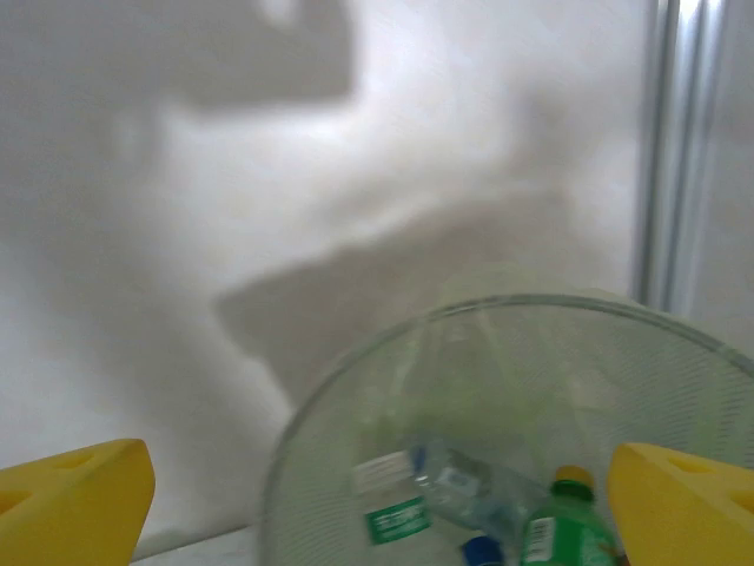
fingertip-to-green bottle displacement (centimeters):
12 right, then 20 down, then 14 forward
